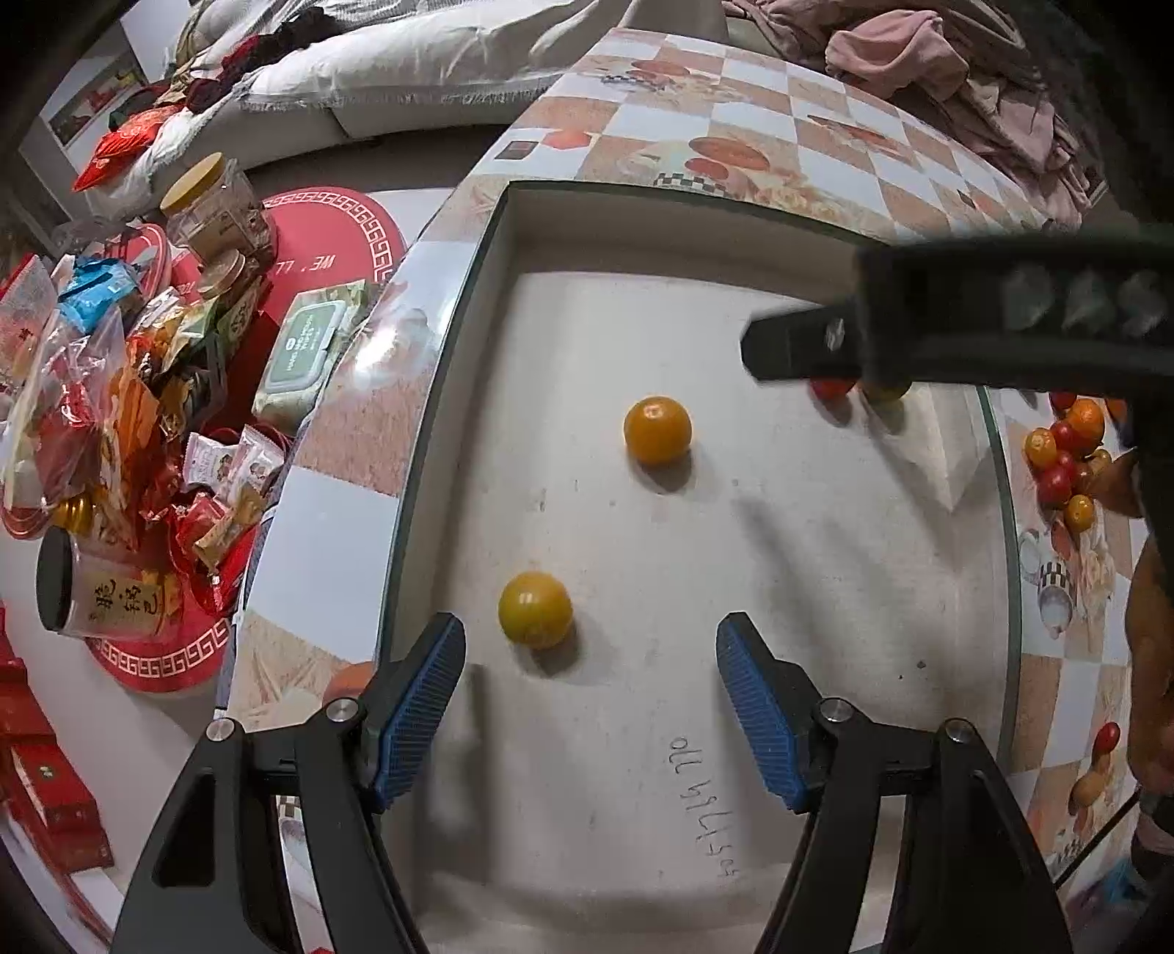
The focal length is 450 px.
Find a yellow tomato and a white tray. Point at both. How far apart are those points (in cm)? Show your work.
Yellow tomato: at (533, 609), depth ≈ 11.9 cm
White tray: at (732, 794), depth ≈ 12.0 cm
Gap across the image ≈ 9.0 cm
Depth gap = 12.0 - 11.9 = 0.1 cm
Straight-line distance = √(gap across the image² + depth gap²) = √(9.0² + 0.1²) = 9.0 cm
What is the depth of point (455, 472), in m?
0.151
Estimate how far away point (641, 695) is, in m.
0.130
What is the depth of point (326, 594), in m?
0.143
